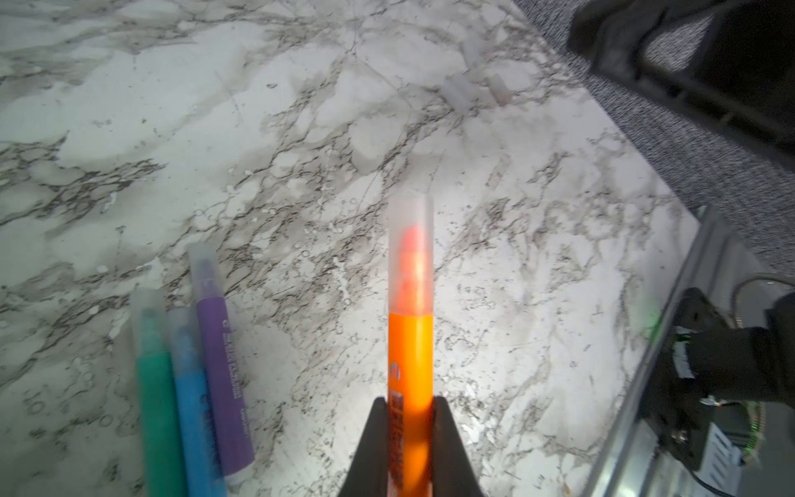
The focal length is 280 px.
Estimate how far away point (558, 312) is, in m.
0.275
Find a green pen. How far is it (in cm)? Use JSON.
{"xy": [164, 464], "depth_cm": 14.1}
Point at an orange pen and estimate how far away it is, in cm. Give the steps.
Pixel: (415, 378)
Endpoints: (388, 346), (432, 346)
Size in pixels = 432 - 388 = 44 px
Physical size ~ 1.4 cm
Distance = focal length * physical size / size in pixels = 280 * 1.4 / 44 = 8.9 cm
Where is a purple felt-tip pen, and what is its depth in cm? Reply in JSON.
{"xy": [236, 449], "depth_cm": 15.2}
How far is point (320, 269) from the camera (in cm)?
21.2
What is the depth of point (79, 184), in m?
0.178
